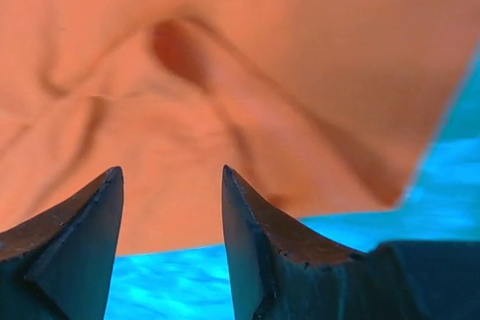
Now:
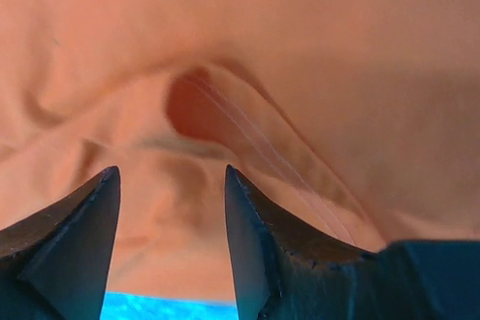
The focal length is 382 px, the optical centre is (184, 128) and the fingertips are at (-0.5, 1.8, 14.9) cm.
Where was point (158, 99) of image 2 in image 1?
[146, 54]
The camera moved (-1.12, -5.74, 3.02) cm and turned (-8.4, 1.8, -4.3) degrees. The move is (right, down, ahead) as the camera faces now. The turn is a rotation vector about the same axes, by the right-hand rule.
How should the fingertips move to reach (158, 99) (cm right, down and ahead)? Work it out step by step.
In image 1: (146, 54)
Lens distortion: small
Corrected for the turn = (146, 54) rotated by (8.4, -1.8, 4.3) degrees = (140, -10)
Parallax in y = -10 - 99 = -109 px
Pixels from centre = -10 - 128 = -138 px
Depth = (focal length · move down - pixels from centre · move ahead) / parallax = (382 · (-5.74) - (-138) · 3.02) / (-109) = (-2192.68 - (-416.76)) / (-109) = -1775.92 / (-109) = 16.3 cm
Right of the camera = (x - centre x) · depth / focal length = (158 - 184) · 16.3 / 382 = -1.1 cm
Down from the camera = (y - centre y) · depth / focal length = (99 - 128) · 16.3 / 382 = -1.2 cm
Offset = (right, down, depth) - fingertips = (-1.1, -1.2, 16.3) - (-0.5, 1.8, 14.9) = (-0.6, -3.0, 1.4) cm
Would the fingertips close on that exact spot? no
